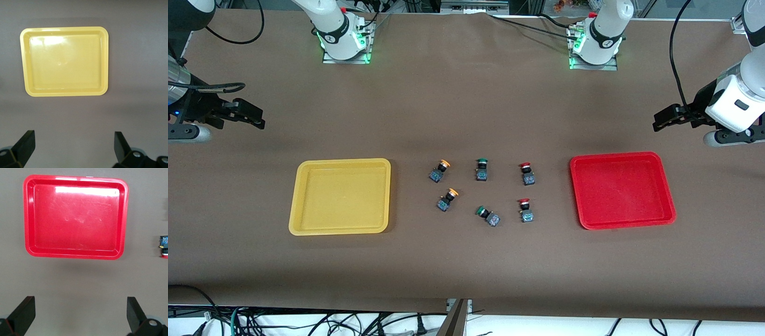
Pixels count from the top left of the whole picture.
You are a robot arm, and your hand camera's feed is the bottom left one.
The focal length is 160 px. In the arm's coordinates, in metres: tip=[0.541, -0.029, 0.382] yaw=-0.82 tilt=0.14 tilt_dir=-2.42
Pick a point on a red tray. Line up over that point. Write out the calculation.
Red tray: pixel (75, 215)
Where the gripper would land: (88, 234)
Offset right in the picture ≈ -0.042 m
Offset up in the picture ≈ 0.066 m
Picture right, in the arm's axes = (cos(yaw), sin(yaw)) = (cos(-0.82), sin(-0.82)) = (0.682, -0.731)
Picture up, in the arm's axes = (-sin(yaw), cos(yaw)) = (0.731, 0.682)
Move = offset right × picture right + offset up × picture up = -0.042 × (0.682, -0.731) + 0.066 × (0.731, 0.682) = (0.020, 0.076) m
Goal = tip + move = (0.541, -0.029) + (0.020, 0.076) = (0.561, 0.047) m
Length of the move = √(0.020² + 0.076²) = 0.079 m
Lined up already (within 0.02 m)? 0.079 ≥ 0.02, so no
